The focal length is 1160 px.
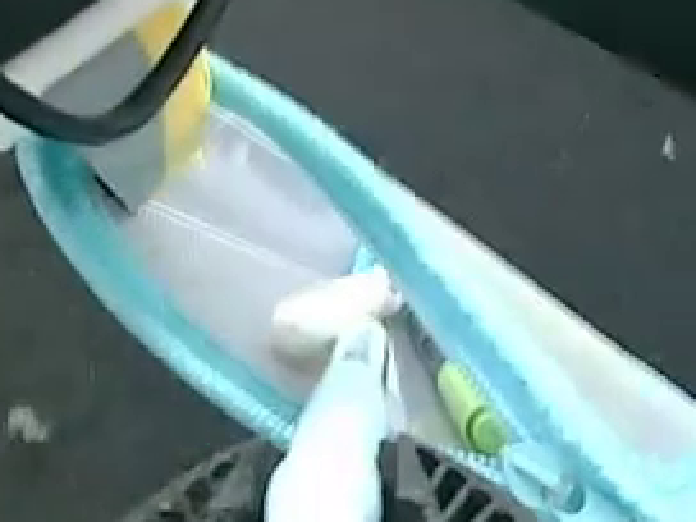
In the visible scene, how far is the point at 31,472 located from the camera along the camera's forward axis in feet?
0.962

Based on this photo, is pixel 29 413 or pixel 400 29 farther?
pixel 400 29

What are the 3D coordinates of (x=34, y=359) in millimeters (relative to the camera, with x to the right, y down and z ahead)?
(-85, 27, 322)

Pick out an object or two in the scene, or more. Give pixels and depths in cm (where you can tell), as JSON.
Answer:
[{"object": "pen", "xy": [326, 461], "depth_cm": 12.7}, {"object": "pouch", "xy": [569, 395]}]

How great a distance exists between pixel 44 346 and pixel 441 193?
0.150m

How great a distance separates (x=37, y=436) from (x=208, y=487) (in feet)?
0.639

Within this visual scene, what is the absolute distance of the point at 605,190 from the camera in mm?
424

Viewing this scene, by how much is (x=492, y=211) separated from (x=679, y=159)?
92 mm

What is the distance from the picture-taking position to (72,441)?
30.2cm

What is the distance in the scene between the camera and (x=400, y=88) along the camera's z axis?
45.7cm

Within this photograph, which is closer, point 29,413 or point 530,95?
point 29,413

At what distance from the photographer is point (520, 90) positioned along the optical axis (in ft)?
1.536

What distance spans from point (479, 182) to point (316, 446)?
294mm

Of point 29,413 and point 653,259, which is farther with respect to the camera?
point 653,259

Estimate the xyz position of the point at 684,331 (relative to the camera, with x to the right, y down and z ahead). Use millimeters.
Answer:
(109, 23, 371)

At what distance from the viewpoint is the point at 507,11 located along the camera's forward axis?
0.519 m

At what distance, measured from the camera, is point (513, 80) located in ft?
1.557

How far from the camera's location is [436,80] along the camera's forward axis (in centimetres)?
46.6
